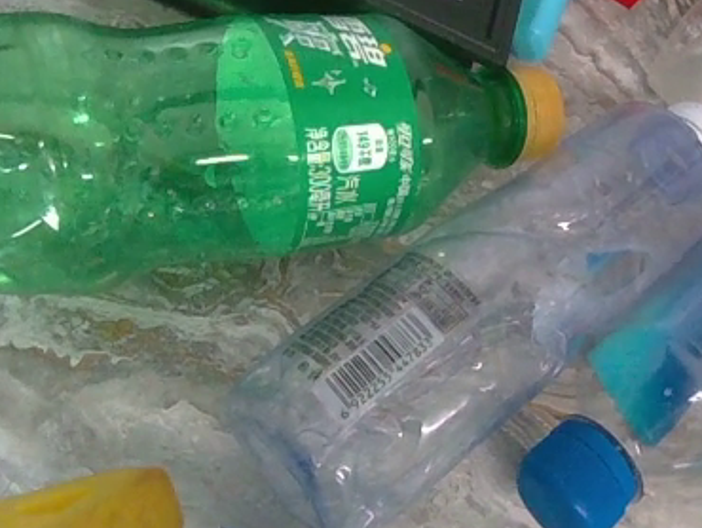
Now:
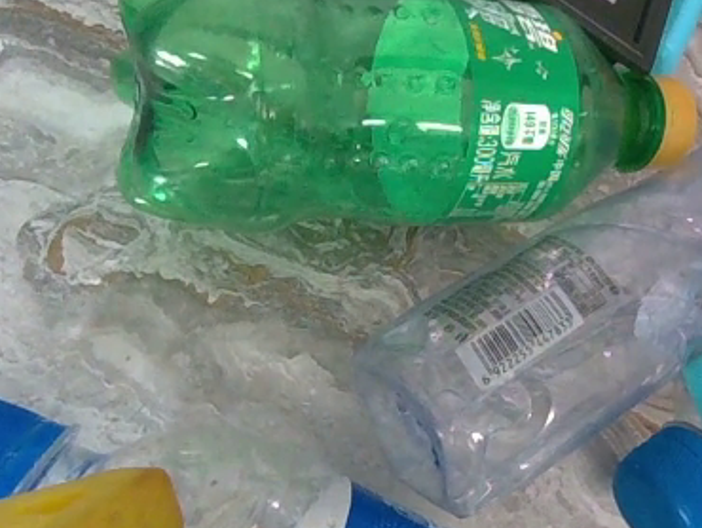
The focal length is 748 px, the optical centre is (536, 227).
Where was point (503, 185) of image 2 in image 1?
[349, 208]
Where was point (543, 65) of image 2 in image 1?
[371, 82]
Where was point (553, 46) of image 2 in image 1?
[381, 60]
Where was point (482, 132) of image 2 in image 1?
[312, 160]
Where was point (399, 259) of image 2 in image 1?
[274, 289]
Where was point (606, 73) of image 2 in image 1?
[455, 75]
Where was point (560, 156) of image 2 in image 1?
[405, 171]
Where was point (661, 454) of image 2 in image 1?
[557, 451]
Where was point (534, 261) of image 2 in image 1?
[391, 282]
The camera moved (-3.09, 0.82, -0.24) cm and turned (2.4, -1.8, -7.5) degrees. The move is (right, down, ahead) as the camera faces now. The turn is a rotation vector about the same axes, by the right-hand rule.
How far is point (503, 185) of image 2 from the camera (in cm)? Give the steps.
In image 1: (349, 208)
Lens distortion: small
Corrected for the turn = (349, 208) rotated by (-2.4, 1.8, 7.5) degrees = (376, 217)
Shift in x = 376 − 503 = -127 px
Pixels from centre = 376 − 536 = -160 px
Depth = (focal length × move right − pixels from centre × move ahead) ÷ shift = (748 × (-3.09) − (-160) × (-0.24)) ÷ (-127) = (-2311.32 − 38.4) ÷ (-127) = -2349.72 ÷ (-127) = 18.5 cm
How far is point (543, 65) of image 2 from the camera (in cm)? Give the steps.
In image 1: (371, 82)
Lens distortion: small
Corrected for the turn = (371, 82) rotated by (-2.4, 1.8, 7.5) degrees = (415, 97)
Shift in x = 415 − 543 = -128 px
Pixels from centre = 415 − 536 = -121 px
Depth = (focal length × move right − pixels from centre × move ahead) ÷ shift = (748 × (-3.09) − (-121) × (-0.24)) ÷ (-128) = (-2311.32 − 29.04) ÷ (-128) = -2340.36 ÷ (-128) = 18.3 cm
